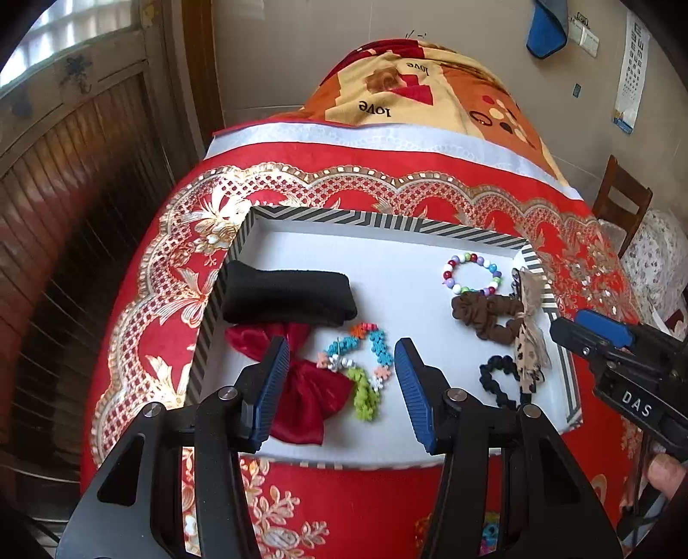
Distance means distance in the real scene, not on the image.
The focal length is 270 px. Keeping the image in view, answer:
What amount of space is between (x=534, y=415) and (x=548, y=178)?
492 millimetres

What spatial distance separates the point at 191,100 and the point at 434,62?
0.560 m

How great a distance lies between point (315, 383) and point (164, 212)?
0.974ft

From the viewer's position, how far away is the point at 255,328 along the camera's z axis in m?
0.196

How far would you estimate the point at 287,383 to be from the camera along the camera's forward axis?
0.563 feet

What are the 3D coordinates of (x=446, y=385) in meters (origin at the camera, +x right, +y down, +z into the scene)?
(0.037, 0.037, 0.084)

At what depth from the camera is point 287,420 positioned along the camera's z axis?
0.148 metres

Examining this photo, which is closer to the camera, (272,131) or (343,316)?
(343,316)

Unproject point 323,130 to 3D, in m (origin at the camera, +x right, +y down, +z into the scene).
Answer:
(-0.024, -0.212, 0.330)

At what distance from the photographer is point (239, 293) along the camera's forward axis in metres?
0.187

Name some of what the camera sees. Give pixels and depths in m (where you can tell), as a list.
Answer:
- brown scrunchie (486, 316): 0.211 m
- flower-bead bracelet (364, 366)
- red bow (314, 392): 0.174 m
- wooden chair (619, 203)
- black hair tie (499, 379)
- round-bead bracelet (473, 274)

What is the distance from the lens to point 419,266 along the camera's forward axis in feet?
0.884

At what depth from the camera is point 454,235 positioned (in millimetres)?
274

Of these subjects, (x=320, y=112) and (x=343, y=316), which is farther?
(x=320, y=112)

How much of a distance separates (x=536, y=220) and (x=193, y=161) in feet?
2.431

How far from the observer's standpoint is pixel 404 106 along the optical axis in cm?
35.0

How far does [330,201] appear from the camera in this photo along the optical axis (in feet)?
0.981

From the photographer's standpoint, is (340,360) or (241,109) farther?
(241,109)
